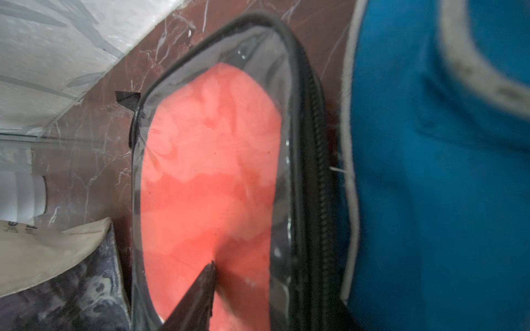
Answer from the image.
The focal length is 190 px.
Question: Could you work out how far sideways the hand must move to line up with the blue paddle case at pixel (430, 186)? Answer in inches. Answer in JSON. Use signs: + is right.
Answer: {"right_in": 2.7}

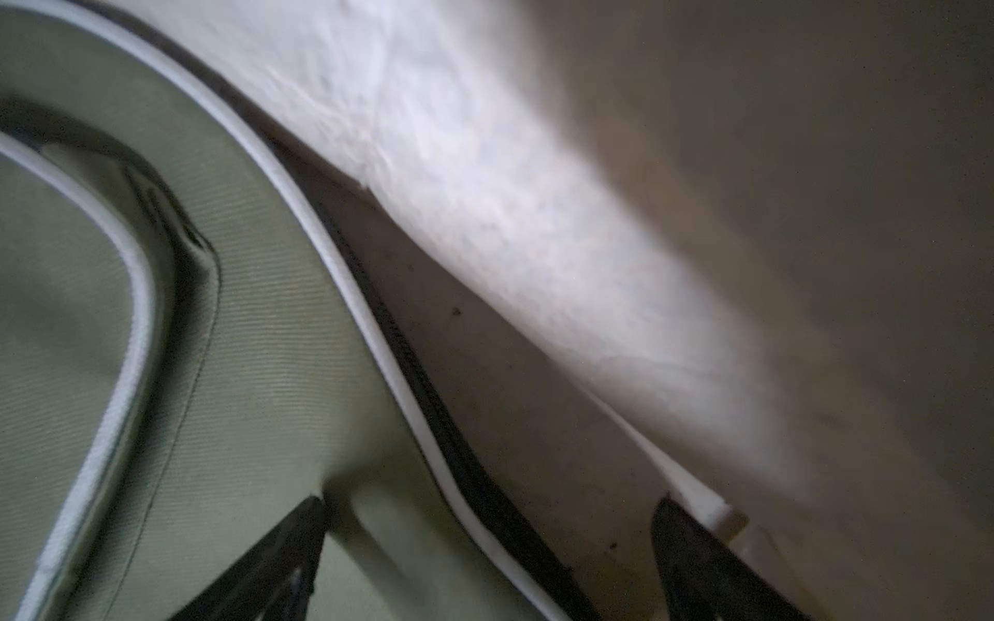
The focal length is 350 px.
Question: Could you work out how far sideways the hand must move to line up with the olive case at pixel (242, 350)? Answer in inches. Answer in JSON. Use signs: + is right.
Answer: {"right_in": -2.7}

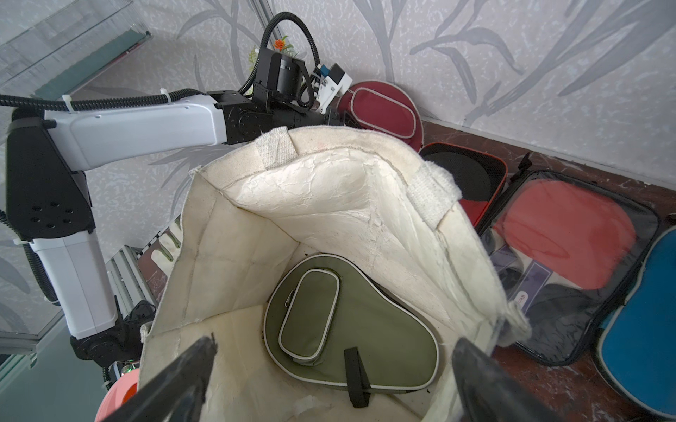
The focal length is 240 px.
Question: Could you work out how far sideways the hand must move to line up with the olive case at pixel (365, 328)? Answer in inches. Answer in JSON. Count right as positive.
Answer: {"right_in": 2.2}

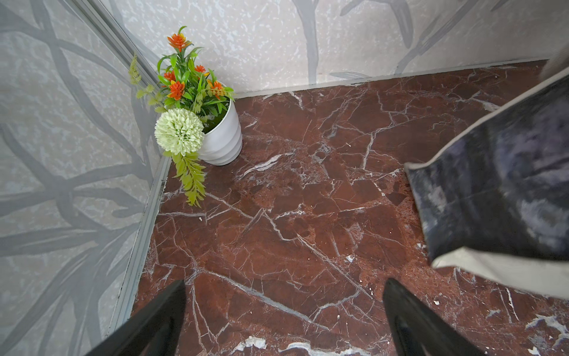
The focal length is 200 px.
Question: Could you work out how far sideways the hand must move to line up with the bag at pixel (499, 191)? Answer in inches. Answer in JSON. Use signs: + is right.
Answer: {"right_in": 8.8}

